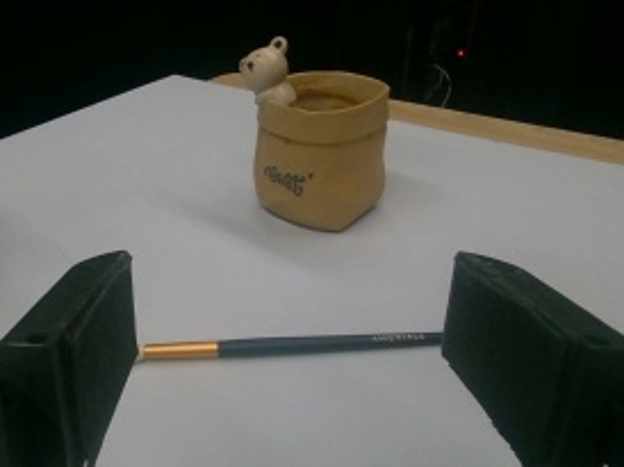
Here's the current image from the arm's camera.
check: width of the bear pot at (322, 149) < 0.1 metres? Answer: yes
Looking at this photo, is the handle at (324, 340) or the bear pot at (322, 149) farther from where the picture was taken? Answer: The bear pot is more distant.
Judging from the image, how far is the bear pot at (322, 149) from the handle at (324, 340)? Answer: Just about 11.0 centimetres.
